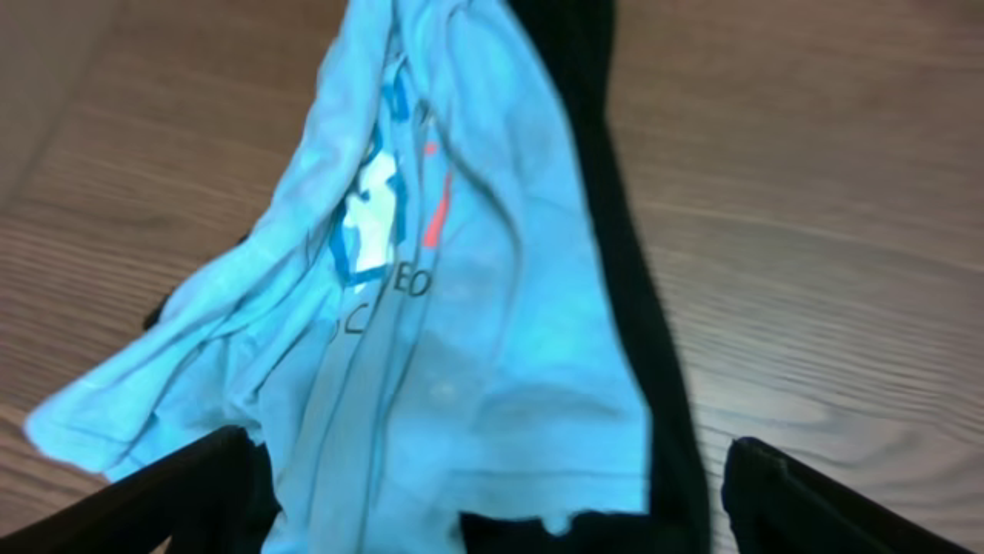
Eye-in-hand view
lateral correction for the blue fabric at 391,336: left
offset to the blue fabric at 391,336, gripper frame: left by 0.044 m, down by 0.046 m, forward by 0.113 m
